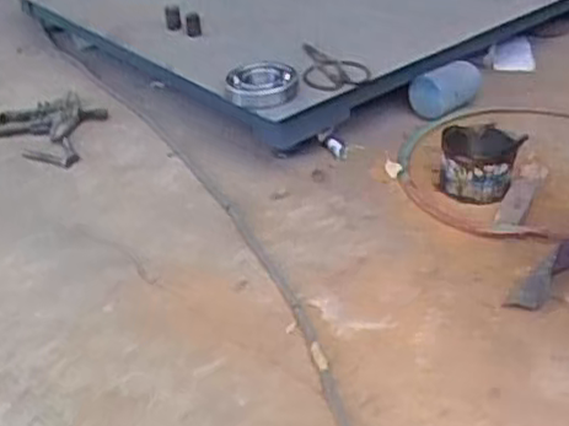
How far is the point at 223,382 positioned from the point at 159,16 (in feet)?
2.661

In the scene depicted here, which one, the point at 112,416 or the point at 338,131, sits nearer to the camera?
the point at 112,416

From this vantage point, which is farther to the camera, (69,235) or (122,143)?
(122,143)

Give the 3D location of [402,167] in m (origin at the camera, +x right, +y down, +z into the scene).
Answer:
(0.172, -0.066, 1.121)

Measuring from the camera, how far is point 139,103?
1.399 metres

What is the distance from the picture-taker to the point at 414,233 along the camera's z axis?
100.9 cm

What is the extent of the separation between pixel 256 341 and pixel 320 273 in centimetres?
13.3

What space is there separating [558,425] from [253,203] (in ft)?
1.693

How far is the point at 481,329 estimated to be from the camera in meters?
0.862

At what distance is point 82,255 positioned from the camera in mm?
1025

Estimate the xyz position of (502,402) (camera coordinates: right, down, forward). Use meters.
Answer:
(0.220, 0.191, 0.777)

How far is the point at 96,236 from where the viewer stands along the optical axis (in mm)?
1057

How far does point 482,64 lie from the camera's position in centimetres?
139.4

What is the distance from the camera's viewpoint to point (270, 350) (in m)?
0.852

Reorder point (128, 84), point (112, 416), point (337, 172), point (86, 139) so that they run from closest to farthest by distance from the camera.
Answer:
point (112, 416), point (337, 172), point (86, 139), point (128, 84)

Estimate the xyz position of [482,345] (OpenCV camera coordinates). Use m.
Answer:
(0.216, 0.145, 0.842)

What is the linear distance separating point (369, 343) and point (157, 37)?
2.580 ft

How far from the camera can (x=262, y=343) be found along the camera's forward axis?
0.865 metres

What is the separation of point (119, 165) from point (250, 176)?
20.5 cm

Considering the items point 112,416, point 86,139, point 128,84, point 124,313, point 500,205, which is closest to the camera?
point 112,416

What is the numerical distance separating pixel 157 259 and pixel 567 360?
512mm

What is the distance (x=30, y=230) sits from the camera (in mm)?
1075

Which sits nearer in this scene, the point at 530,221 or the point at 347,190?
the point at 530,221
